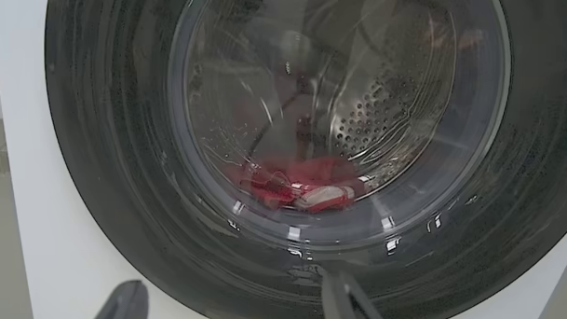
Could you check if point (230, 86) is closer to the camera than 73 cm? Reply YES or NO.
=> YES
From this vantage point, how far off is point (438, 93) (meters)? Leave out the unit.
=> 0.453
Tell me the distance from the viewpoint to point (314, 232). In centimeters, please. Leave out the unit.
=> 47.9
